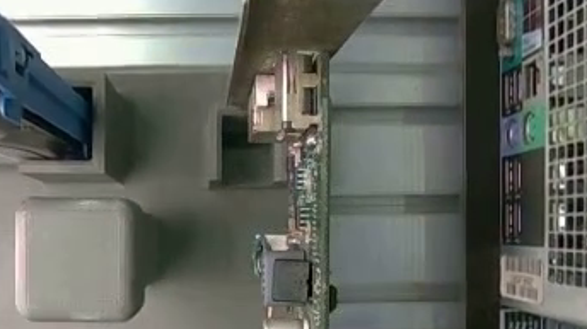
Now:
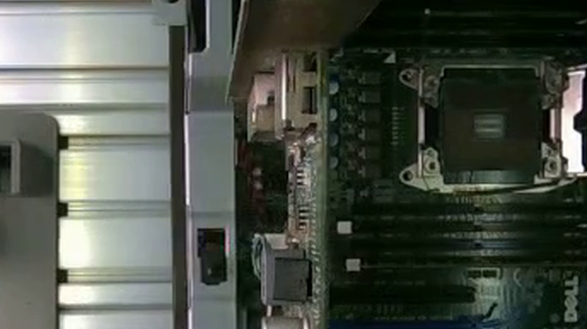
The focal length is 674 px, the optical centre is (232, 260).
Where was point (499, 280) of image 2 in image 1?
out of view
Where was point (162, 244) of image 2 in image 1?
[438, 253]
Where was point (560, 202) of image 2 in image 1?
out of view
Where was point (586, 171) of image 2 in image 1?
out of view
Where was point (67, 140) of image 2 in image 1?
hidden
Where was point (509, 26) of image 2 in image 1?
out of view
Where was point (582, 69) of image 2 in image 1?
out of view
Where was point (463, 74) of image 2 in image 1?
out of view
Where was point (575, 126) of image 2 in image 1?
out of view
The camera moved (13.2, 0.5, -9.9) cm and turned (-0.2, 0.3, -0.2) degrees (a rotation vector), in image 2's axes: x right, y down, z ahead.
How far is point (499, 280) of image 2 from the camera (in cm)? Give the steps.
Match in image 1: out of view, so can't triangulate
Estimated depth ≈ 38.5 cm
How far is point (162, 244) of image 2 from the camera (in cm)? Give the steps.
Match in image 1: (438, 253)
Lens distortion: small
Corrected for the turn = (438, 253) rotated by (0.2, -0.3, 0.2) degrees = (434, 251)
Shift in x = 434 - 162 = 272 px
Pixels from centre = 434 - 232 = 202 px
Depth = (focal length · move right - pixels from centre · move ahead) / shift = (674 · 13.2 - 202 · (-9.9)) / 272 = (8896.8 - (-1999.8)) / 272 = 10896.6 / 272 = 40.1 cm
